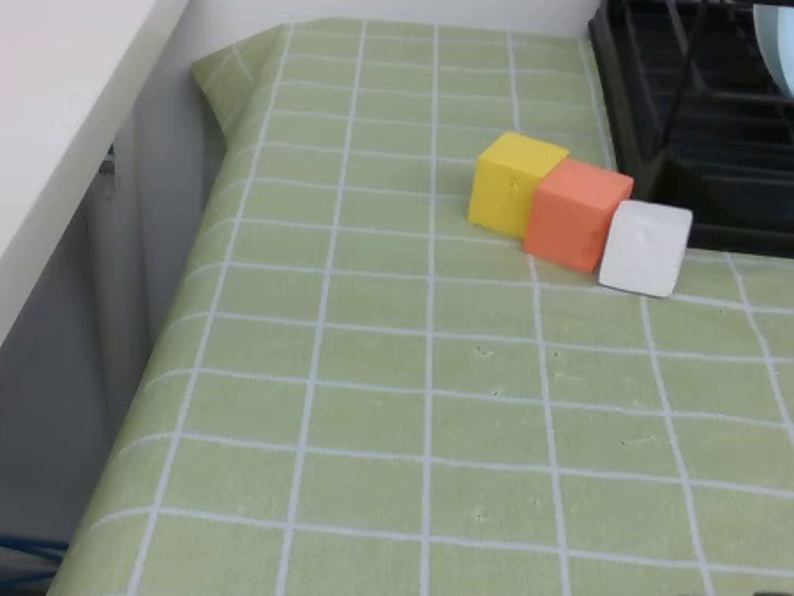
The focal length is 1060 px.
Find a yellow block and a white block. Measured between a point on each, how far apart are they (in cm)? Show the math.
Yellow block: pixel (516, 178), depth ~ 51.0 cm
White block: pixel (646, 245), depth ~ 48.0 cm
Difference across the image ~ 6.5 cm
Depth difference = 51.0 - 48.0 = 3.0 cm
Straight-line distance = sqrt(difference across the image**2 + depth difference**2) = sqrt(6.5**2 + 3.0**2) = 7.2 cm
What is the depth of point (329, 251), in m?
0.51
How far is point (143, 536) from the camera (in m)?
0.37
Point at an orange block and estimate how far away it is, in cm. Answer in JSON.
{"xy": [576, 212], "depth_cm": 49.2}
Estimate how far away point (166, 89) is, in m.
0.77
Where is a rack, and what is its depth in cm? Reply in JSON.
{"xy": [703, 145], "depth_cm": 54.7}
